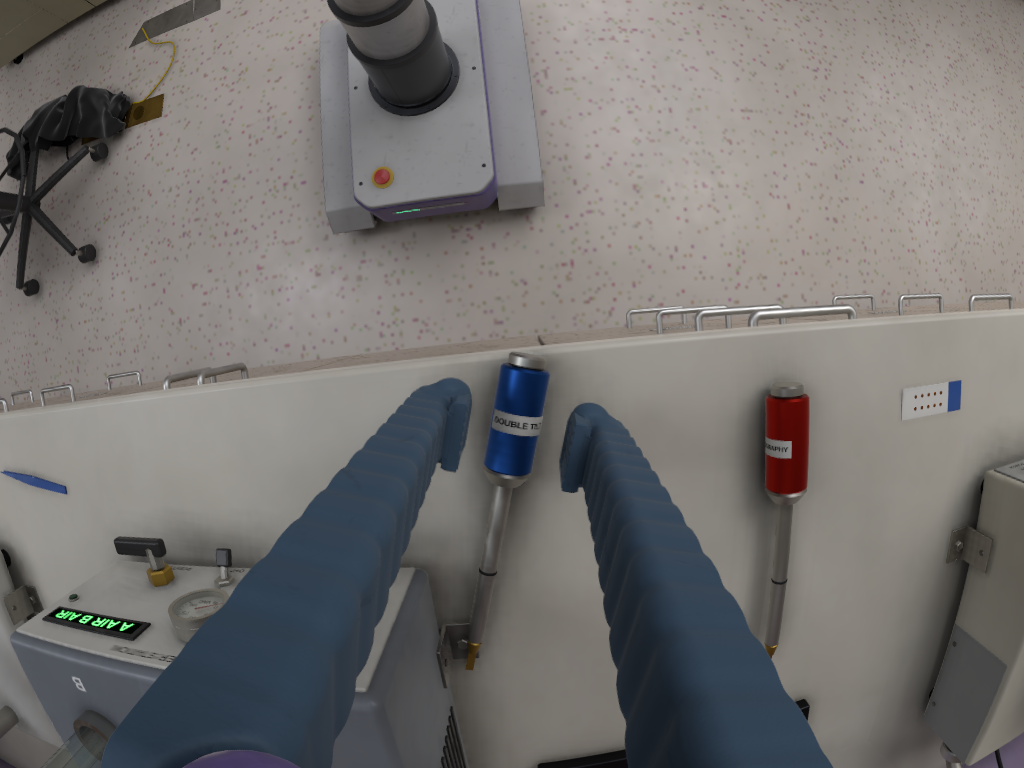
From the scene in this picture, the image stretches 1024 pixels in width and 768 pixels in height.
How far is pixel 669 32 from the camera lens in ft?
3.80

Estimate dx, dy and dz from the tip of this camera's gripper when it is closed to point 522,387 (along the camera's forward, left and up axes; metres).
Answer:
(0.014, -0.004, 0.026)

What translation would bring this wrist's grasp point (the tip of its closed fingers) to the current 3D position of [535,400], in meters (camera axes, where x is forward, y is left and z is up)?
(0.018, -0.012, 0.019)

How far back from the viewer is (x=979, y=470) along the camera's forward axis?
0.35 metres

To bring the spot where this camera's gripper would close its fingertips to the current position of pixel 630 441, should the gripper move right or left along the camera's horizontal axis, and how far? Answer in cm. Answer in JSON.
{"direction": "right", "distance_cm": 5.6}

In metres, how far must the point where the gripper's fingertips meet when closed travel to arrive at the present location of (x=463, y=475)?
0.07

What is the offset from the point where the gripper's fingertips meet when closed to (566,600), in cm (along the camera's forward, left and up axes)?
(6.8, -3.8, -13.3)

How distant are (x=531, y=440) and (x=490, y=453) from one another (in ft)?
0.09

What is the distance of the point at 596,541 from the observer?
0.615 feet

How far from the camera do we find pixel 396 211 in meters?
1.06

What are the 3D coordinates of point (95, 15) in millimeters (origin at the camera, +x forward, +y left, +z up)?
(1140, 1505, 1332)

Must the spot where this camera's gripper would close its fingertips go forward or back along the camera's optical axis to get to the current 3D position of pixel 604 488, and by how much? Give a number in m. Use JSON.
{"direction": "back", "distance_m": 0.104}

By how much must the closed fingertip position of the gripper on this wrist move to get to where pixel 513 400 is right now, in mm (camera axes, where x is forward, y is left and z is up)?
(16, 1, 19)

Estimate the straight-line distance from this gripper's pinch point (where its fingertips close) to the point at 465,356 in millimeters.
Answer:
75

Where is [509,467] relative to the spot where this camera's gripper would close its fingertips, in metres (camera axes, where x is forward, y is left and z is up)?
(0.021, 0.004, -0.023)

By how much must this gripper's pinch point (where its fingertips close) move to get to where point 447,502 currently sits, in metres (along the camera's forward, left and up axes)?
(0.058, 0.047, -0.054)

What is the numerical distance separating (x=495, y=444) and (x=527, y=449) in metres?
0.02

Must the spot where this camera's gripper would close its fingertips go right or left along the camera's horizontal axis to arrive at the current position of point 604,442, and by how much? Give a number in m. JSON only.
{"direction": "right", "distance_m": 0.041}

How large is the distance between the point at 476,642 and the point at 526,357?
0.690 feet

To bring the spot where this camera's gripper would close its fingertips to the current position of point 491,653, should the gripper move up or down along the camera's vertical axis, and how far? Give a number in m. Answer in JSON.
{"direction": "down", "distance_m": 0.183}
